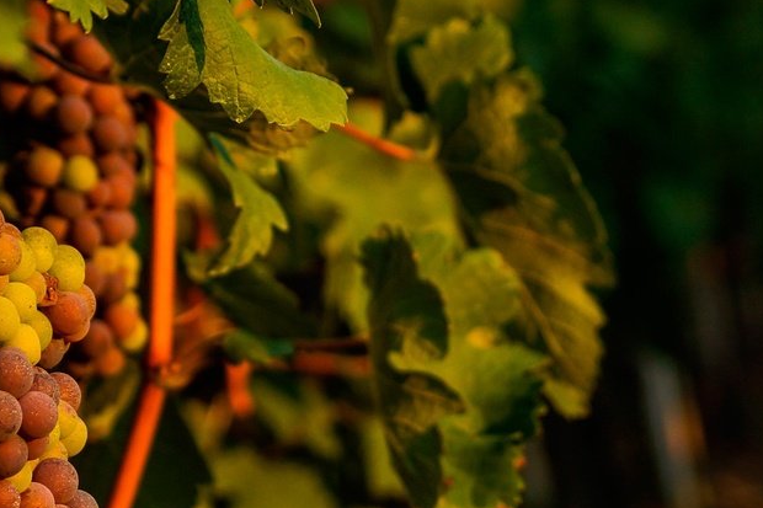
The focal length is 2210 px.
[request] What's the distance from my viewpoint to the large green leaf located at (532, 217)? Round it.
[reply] The camera is 74 cm from the large green leaf located at (532, 217).
